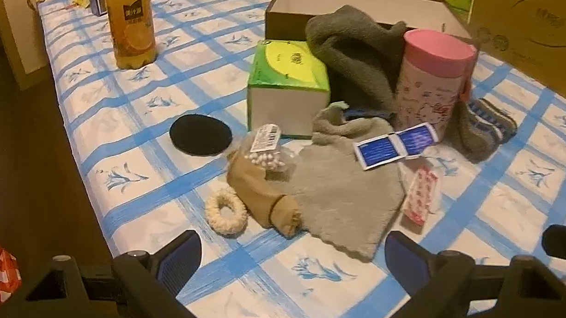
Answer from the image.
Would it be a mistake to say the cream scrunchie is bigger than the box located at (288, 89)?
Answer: yes
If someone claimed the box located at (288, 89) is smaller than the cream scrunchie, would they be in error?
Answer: yes
